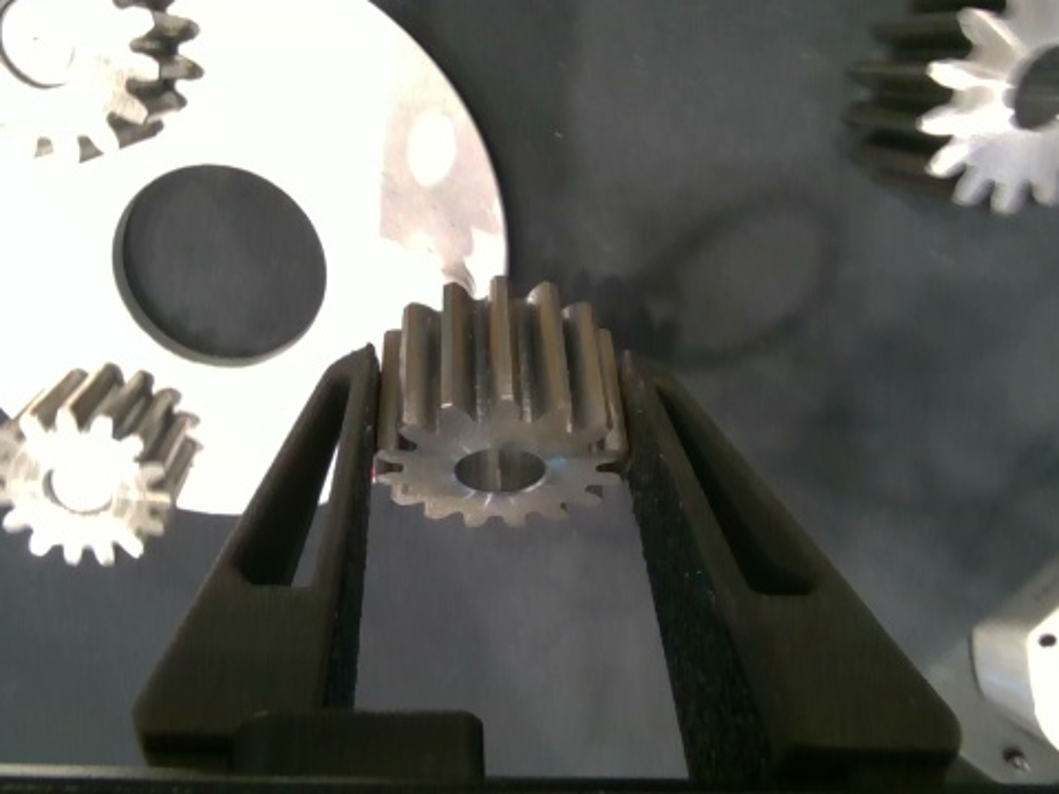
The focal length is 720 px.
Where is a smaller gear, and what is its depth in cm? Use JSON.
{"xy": [87, 464], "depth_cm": 16.0}
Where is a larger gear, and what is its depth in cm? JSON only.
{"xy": [504, 404], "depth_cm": 10.4}
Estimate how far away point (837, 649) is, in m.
0.07
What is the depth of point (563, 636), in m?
0.24
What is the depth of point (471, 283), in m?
0.18
